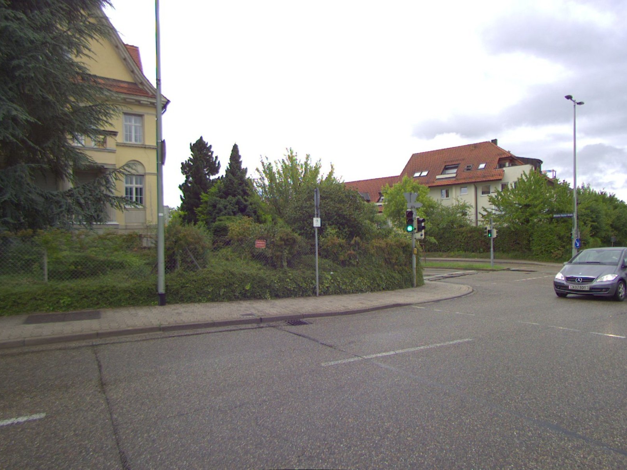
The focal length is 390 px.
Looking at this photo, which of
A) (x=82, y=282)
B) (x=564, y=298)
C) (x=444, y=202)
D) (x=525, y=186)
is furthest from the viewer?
(x=444, y=202)

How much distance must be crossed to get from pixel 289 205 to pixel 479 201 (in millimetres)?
39426

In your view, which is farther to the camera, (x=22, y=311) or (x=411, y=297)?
(x=411, y=297)

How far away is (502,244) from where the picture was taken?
3879 cm

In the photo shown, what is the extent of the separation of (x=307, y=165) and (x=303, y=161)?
1270mm

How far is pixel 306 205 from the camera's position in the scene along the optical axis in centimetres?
1373

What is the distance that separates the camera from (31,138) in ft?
35.2

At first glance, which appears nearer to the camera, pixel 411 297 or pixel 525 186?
pixel 411 297

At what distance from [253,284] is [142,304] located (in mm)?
2780

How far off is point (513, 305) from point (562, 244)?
3113cm

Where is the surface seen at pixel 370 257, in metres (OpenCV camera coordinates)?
(2.21, 0.84, 14.99)

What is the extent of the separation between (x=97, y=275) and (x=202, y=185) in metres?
14.5

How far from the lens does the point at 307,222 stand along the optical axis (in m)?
13.9

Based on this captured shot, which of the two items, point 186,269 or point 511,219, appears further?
point 511,219

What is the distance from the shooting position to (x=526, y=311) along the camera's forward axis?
9.15m

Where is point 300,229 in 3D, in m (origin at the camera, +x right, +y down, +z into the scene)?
(-0.44, -0.18, 13.46)

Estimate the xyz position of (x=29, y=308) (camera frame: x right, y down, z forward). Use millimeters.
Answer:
(-5762, 1425, 7746)

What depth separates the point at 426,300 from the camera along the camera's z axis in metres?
11.2

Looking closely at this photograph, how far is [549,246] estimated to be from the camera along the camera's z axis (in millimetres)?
35519

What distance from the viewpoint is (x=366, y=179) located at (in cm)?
6403

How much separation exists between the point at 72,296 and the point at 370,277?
865 cm

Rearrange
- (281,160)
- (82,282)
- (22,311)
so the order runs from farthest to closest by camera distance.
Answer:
(281,160), (82,282), (22,311)

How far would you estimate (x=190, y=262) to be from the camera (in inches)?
416
